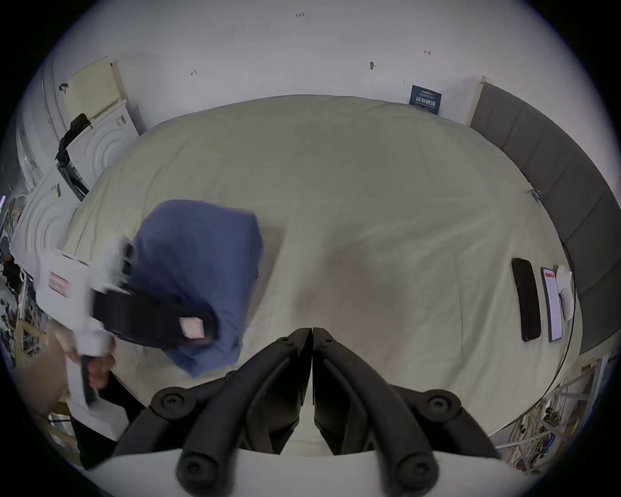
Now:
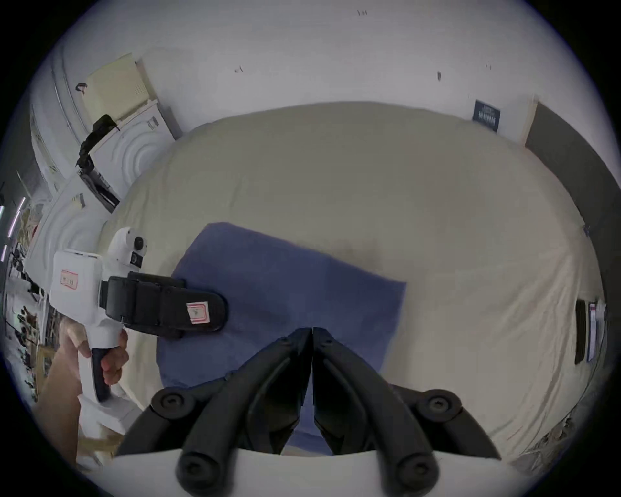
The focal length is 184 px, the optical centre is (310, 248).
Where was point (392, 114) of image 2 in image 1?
[311, 101]
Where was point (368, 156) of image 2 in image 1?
[254, 135]
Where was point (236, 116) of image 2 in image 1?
[190, 113]
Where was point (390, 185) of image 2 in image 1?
[255, 152]
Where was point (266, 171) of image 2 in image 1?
[182, 155]
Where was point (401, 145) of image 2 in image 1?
[291, 123]
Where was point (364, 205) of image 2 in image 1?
[226, 168]
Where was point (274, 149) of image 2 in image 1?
[195, 139]
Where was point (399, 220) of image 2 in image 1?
[244, 174]
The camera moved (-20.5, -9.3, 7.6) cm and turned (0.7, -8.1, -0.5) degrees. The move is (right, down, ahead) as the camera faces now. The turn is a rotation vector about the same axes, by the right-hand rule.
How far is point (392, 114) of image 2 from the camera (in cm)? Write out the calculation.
Same point in image 1: (311, 101)
Lens distortion: too large to triangulate
Depth by eye ≈ 50.7 cm
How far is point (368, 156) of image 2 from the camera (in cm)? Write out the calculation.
Same point in image 1: (254, 135)
Lens distortion: too large to triangulate
Depth by eye ≈ 34.4 cm
